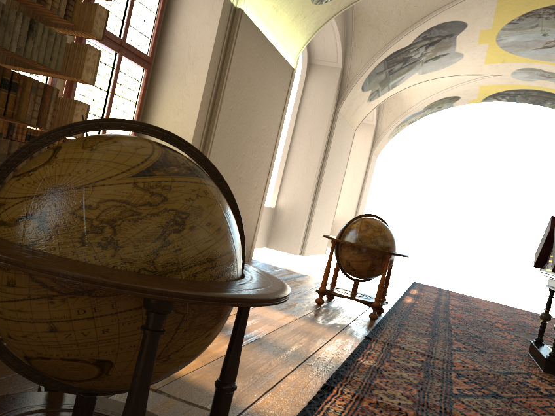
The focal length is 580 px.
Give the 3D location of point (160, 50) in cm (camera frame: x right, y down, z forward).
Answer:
(-174, -232, 867)

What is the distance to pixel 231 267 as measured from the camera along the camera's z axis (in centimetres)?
194

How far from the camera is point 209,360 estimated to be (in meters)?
4.34

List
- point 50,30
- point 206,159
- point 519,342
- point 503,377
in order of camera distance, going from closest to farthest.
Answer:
point 206,159, point 50,30, point 503,377, point 519,342

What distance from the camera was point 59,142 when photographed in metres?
6.08

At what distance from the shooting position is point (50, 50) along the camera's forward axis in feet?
13.3

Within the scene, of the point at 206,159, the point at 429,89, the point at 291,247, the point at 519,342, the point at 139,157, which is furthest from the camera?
the point at 429,89

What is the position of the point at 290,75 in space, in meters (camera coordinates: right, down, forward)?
(0.26, -2.64, 11.73)

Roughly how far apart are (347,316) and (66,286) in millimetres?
6544

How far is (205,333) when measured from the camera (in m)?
1.90

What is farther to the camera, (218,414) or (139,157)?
(218,414)

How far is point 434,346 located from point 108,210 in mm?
6067

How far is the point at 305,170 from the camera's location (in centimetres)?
1607

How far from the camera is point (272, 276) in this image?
7.56ft

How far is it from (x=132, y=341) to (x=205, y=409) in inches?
71.9

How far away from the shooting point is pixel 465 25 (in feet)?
51.3

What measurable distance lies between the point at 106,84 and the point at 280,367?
4820mm

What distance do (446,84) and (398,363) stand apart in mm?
17689

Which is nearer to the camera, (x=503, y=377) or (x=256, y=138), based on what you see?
(x=503, y=377)

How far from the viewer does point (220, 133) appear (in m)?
9.09

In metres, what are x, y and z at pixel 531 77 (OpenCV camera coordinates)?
(8.71, -4.46, 20.37)

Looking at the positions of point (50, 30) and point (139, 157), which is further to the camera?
point (50, 30)

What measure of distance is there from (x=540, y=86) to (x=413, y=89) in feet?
14.4
